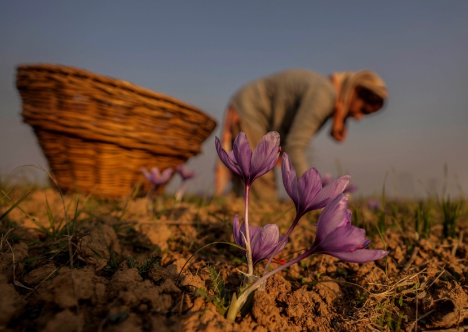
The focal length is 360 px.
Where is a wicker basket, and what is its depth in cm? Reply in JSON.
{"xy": [106, 128], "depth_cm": 78.6}
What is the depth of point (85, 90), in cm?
75.9
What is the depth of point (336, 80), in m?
1.549
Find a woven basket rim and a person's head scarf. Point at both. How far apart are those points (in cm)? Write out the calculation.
Woven basket rim: at (107, 82), depth ≈ 75.2 cm
Person's head scarf: at (349, 88), depth ≈ 147.5 cm
Offset across the image ≈ 74.7 cm
Depth offset = 147.5 − 75.2 = 72.3 cm
Total distance = √(offset across the image² + depth offset²) = √(74.7² + 72.3²) = 104.0 cm
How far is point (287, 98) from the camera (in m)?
1.500
